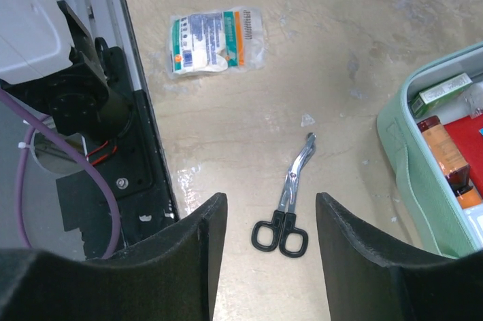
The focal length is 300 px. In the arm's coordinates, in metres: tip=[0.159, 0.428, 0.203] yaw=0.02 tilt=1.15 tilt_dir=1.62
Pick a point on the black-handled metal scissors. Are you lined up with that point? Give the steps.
Black-handled metal scissors: pixel (281, 224)
Spot straight below the gripper: (285, 223)
Gap right in the image ≈ -0.004 m
Gap up in the image ≈ 0.000 m
Image right, in the arm's axes = (cos(yaw), sin(yaw)) = (cos(0.02), sin(0.02)) = (1.000, 0.020)
Image up, in the arm's axes = (-sin(yaw), cos(yaw)) = (-0.020, 1.000)
Move = gap right × image right + gap up × image up = -0.004 × (1.000, 0.020) + 0.000 × (-0.020, 1.000) = (-0.004, 0.000) m
Goal = tip + move = (0.159, 0.428) + (-0.004, 0.000) = (0.155, 0.428) m
Length of the move = √((-0.004)² + 0.000²) = 0.004 m
Lined up (within 0.02 m)? 0.004 < 0.02, so yes
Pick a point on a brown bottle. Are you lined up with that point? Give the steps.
Brown bottle: pixel (452, 162)
Spot straight below the gripper: (285, 223)
Gap right in the image ≈ 0.165 m
Gap up in the image ≈ 0.054 m
Image right, in the arm's axes = (cos(yaw), sin(yaw)) = (cos(0.02), sin(0.02)) = (1.000, 0.020)
Image up, in the arm's axes = (-sin(yaw), cos(yaw)) = (-0.020, 1.000)
Move = gap right × image right + gap up × image up = 0.165 × (1.000, 0.020) + 0.054 × (-0.020, 1.000) = (0.164, 0.057) m
Goal = tip + move = (0.159, 0.428) + (0.164, 0.057) = (0.323, 0.485) m
Length of the move = √(0.164² + 0.057²) = 0.174 m
Lined up (within 0.02 m)? 0.174 ≥ 0.02, so no
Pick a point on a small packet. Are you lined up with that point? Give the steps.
Small packet: pixel (215, 40)
Spot straight below the gripper: (285, 223)
Gap right in the image ≈ -0.087 m
Gap up in the image ≈ 0.234 m
Image right, in the arm's axes = (cos(yaw), sin(yaw)) = (cos(0.02), sin(0.02)) = (1.000, 0.020)
Image up, in the arm's axes = (-sin(yaw), cos(yaw)) = (-0.020, 1.000)
Move = gap right × image right + gap up × image up = -0.087 × (1.000, 0.020) + 0.234 × (-0.020, 1.000) = (-0.092, 0.232) m
Goal = tip + move = (0.159, 0.428) + (-0.092, 0.232) = (0.067, 0.660) m
Length of the move = √((-0.092)² + 0.232²) = 0.250 m
Lined up (within 0.02 m)? 0.250 ≥ 0.02, so no
